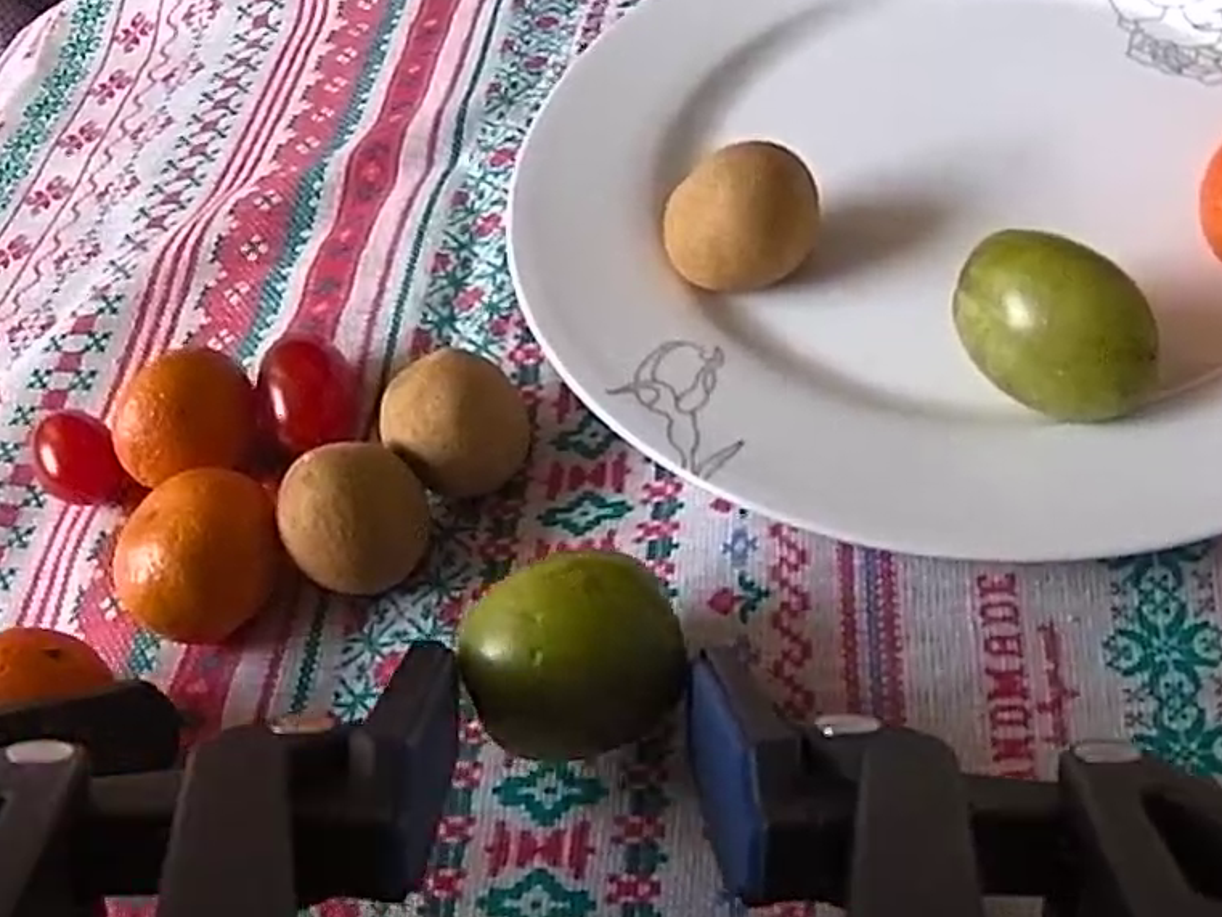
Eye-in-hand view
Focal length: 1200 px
object width the brown fruit seen at (739, 214):
31 millimetres
camera-nearest of the brown fruit seen at (739, 214) and the white plate seen at (904, 16):
the brown fruit
the green fruit seen at (574, 651) depth value:
142 millimetres
